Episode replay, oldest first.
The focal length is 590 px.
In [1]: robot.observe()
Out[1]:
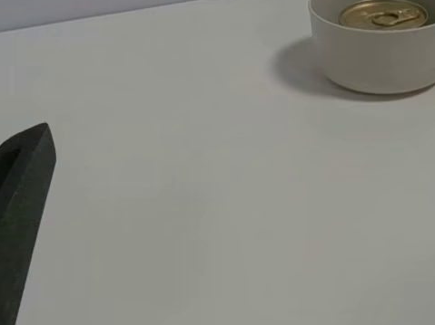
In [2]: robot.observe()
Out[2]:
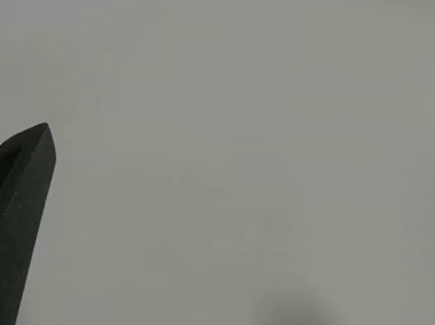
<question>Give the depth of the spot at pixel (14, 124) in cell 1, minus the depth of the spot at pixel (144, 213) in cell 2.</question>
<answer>21.5cm</answer>
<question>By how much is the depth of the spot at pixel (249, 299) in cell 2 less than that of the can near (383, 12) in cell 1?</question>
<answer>24.3cm</answer>
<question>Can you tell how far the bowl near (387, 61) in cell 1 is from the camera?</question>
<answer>~39.8cm</answer>
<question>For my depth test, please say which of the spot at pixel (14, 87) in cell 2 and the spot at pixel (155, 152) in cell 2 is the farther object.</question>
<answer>the spot at pixel (14, 87) in cell 2</answer>
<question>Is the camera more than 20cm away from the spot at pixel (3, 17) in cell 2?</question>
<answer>yes</answer>
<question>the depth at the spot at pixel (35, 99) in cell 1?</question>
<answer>~50.1cm</answer>
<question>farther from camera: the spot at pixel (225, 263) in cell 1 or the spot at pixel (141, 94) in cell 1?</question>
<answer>the spot at pixel (141, 94) in cell 1</answer>
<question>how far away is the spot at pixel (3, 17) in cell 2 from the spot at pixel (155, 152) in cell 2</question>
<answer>~19.8cm</answer>
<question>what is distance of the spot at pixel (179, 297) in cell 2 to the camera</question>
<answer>~21.9cm</answer>
